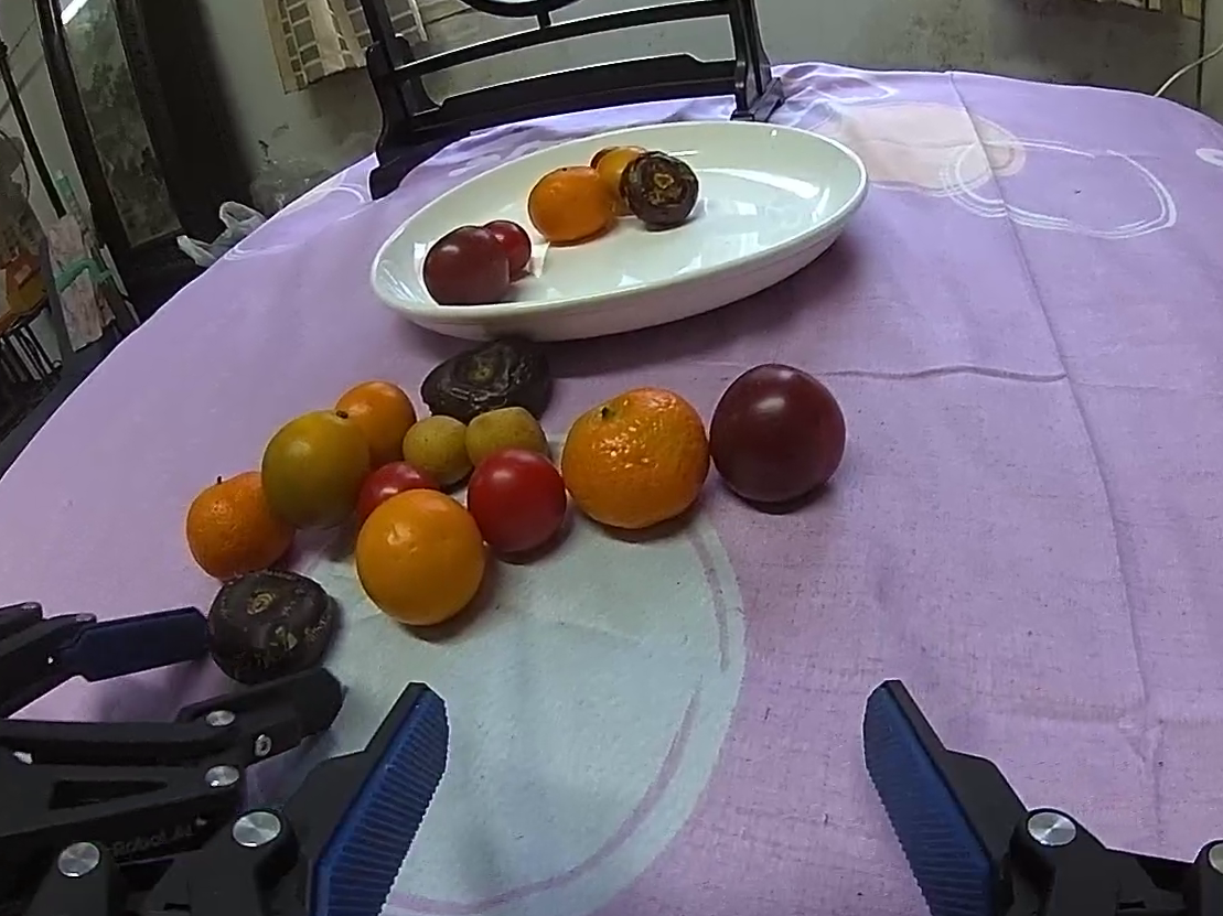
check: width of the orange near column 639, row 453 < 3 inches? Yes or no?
yes
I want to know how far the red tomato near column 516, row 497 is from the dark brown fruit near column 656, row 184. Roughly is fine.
about 8 inches
